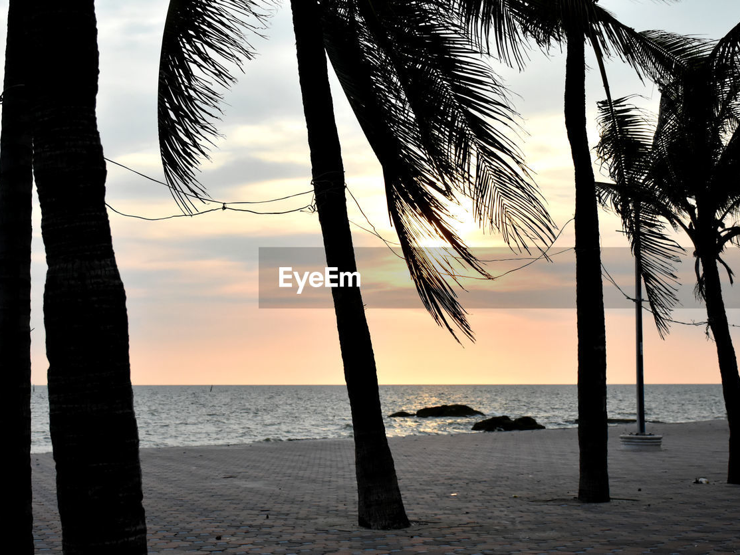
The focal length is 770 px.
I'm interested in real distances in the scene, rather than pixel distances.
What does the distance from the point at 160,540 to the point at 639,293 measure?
48.0ft

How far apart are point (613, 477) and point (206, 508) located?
292 inches

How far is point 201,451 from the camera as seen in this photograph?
23.2m

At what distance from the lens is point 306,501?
467 inches

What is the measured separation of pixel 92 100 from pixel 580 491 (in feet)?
29.4

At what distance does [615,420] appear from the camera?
44833 millimetres

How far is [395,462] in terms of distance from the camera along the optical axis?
19.3 m

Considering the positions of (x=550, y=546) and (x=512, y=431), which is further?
(x=512, y=431)

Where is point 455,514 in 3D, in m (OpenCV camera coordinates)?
(1.11, 3.09, 10.08)

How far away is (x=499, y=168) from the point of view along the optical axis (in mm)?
6950

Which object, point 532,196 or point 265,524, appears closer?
point 532,196

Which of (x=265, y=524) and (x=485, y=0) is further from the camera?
(x=265, y=524)

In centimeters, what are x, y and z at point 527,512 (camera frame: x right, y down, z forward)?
(204, 304, 996)

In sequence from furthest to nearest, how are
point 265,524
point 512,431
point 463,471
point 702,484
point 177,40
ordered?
point 512,431
point 463,471
point 702,484
point 265,524
point 177,40

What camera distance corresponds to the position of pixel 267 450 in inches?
943

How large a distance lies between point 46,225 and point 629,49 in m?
6.15

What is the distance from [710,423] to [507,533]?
99.4 ft

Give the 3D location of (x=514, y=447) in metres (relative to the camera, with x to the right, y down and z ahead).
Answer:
(4.43, 5.20, 23.55)

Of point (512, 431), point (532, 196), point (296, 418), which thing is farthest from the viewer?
point (296, 418)

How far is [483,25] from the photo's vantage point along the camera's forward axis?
704cm

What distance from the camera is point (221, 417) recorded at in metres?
65.9

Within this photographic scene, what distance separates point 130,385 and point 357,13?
21.0 feet

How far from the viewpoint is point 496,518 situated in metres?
9.52
